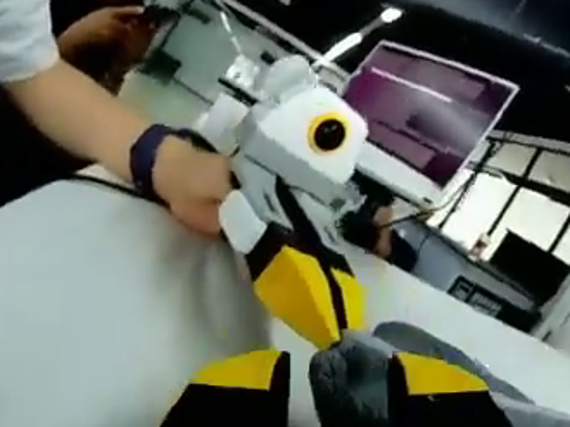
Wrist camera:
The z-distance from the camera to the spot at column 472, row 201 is 469.4 cm.
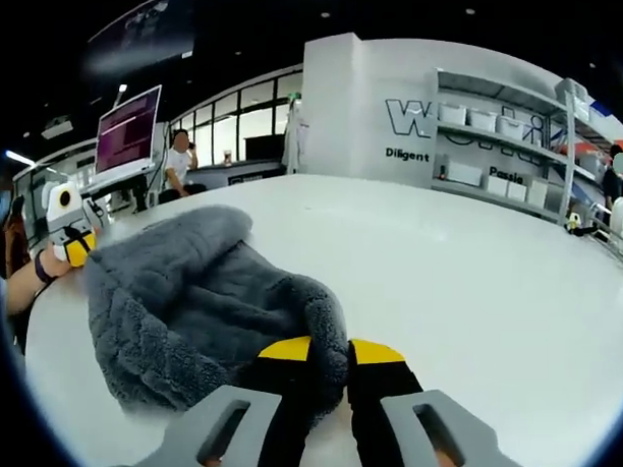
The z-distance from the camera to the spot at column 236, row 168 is 219.5 cm.
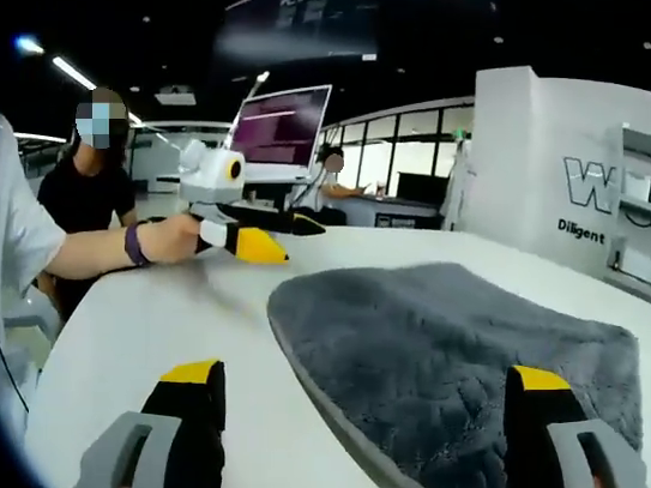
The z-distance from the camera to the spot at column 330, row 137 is 609.7 cm.
